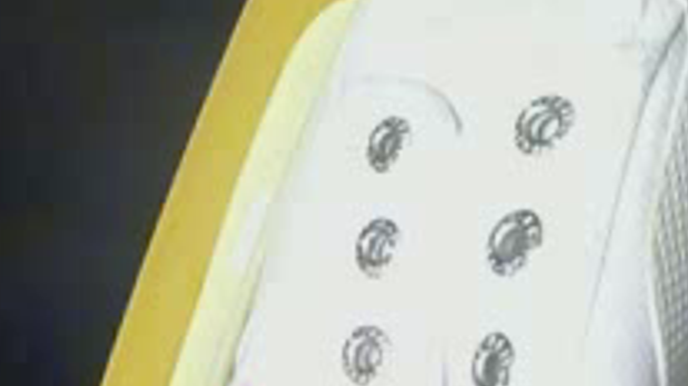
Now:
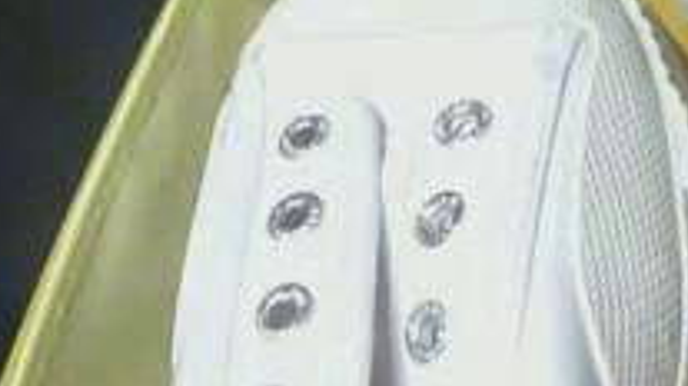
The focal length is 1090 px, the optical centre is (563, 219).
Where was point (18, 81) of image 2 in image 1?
[84, 21]
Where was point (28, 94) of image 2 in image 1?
[96, 36]
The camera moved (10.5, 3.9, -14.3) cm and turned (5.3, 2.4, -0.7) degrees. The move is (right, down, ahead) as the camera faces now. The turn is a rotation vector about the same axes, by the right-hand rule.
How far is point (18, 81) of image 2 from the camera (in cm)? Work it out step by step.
Match in image 1: (84, 21)
Lens distortion: too large to triangulate
Depth ≈ 97.3 cm
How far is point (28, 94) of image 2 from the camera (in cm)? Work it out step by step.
Match in image 1: (96, 36)
Lens distortion: too large to triangulate
Depth ≈ 98.5 cm
